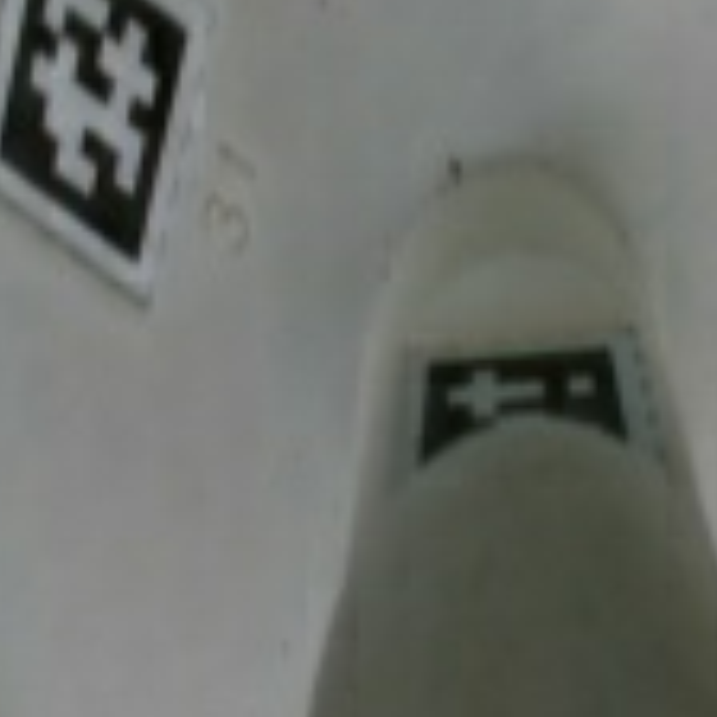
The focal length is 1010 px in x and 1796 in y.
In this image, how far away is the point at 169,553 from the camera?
0.497 feet

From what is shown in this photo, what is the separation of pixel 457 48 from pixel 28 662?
8.2 cm

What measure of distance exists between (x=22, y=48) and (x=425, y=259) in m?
0.056

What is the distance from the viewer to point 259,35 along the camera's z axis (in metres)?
0.136

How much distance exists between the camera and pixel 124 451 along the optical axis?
0.149 meters

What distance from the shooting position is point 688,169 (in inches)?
5.26

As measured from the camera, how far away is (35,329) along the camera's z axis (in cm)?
14.7

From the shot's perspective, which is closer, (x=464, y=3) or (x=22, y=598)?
(x=464, y=3)

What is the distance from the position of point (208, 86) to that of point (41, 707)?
6.0 centimetres

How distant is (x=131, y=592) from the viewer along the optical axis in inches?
6.03

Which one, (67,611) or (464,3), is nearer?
(464,3)

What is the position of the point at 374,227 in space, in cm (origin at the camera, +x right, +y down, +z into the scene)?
(0.2, -1.0, 13.9)

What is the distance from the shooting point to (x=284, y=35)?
136 mm

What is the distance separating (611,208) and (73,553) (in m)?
0.082

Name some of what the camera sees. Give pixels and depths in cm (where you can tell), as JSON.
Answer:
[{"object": "leg", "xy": [540, 579]}, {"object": "disc", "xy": [323, 3], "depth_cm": 13.5}]

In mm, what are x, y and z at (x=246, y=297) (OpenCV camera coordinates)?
(-15, -5, 143)

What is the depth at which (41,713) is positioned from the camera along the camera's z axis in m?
0.158
